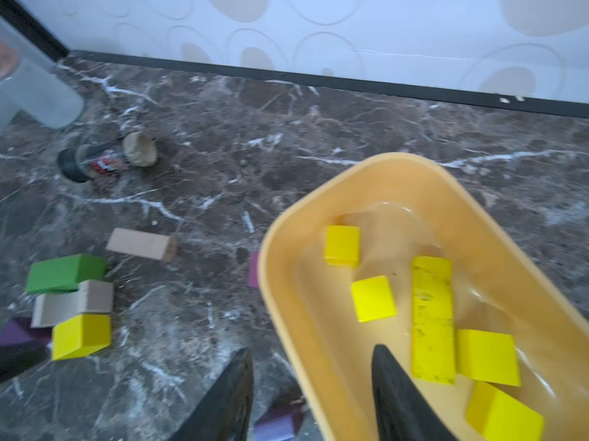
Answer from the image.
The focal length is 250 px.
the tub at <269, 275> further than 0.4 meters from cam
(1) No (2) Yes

(1)

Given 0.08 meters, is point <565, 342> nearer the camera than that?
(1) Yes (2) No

(2)

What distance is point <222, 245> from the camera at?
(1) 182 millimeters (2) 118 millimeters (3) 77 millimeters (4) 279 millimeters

(4)

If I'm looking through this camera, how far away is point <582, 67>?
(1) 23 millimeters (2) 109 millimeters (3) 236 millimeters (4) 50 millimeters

(3)

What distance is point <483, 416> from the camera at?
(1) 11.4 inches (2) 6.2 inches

(2)

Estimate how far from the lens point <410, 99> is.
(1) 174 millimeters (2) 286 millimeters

(2)

